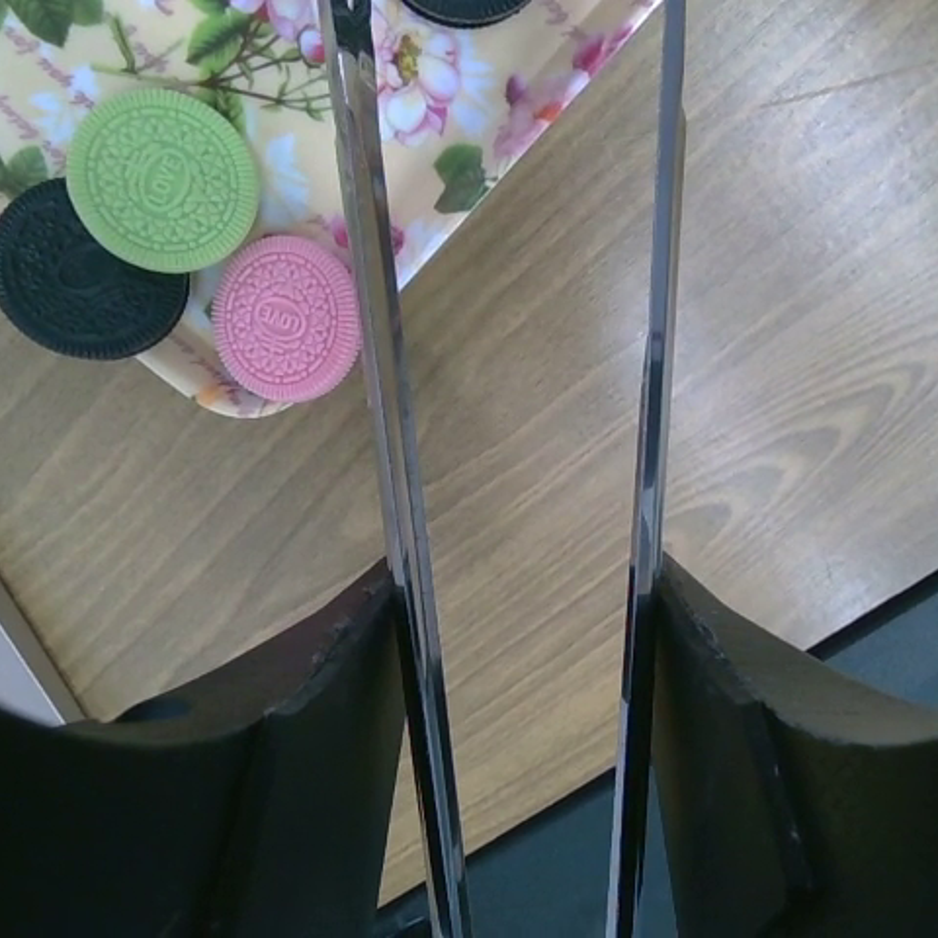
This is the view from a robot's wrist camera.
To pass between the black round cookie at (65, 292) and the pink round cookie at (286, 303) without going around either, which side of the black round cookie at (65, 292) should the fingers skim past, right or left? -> right
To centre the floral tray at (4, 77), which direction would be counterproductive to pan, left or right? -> right
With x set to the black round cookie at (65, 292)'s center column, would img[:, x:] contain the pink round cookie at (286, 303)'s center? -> yes
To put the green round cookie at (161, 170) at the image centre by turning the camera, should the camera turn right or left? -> left
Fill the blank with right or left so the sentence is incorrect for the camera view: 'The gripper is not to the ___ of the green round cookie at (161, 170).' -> right
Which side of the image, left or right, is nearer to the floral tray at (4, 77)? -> left
